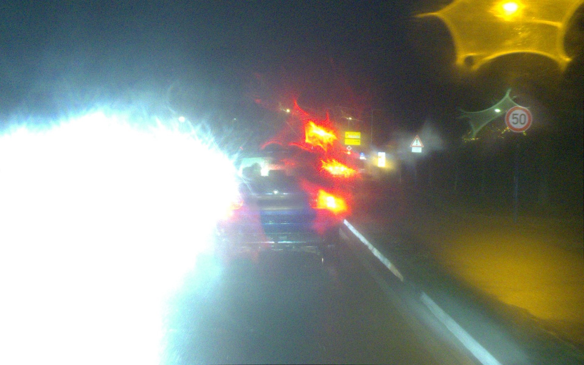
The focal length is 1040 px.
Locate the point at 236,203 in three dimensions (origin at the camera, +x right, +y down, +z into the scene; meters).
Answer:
(-0.70, 0.33, 13.81)

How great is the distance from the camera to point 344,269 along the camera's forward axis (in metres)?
13.8

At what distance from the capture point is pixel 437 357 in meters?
8.29

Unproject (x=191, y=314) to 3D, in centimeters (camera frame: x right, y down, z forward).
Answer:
(-100, 136, 1052)

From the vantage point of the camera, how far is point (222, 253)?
1378 centimetres

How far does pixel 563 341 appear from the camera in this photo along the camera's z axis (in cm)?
812

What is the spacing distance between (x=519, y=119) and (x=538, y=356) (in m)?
16.8

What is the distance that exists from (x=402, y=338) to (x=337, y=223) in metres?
4.73

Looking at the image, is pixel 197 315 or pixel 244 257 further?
pixel 244 257

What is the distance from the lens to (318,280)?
13.7 metres

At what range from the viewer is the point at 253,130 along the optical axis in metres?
13.7

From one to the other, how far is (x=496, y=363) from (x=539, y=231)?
1413cm

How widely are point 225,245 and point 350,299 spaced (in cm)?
254

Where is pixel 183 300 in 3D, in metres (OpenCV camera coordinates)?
(-1.18, 1.33, 11.53)

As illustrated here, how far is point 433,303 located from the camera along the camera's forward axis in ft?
35.9

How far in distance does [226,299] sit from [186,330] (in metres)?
2.18

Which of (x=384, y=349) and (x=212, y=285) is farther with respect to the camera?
(x=212, y=285)

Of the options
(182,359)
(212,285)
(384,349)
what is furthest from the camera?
(212,285)

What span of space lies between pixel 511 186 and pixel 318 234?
1101 centimetres

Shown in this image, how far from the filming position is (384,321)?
10.1 m

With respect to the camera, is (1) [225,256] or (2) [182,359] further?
(1) [225,256]

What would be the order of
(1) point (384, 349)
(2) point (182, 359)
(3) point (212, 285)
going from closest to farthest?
1. (2) point (182, 359)
2. (1) point (384, 349)
3. (3) point (212, 285)

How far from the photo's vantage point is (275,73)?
45.3ft
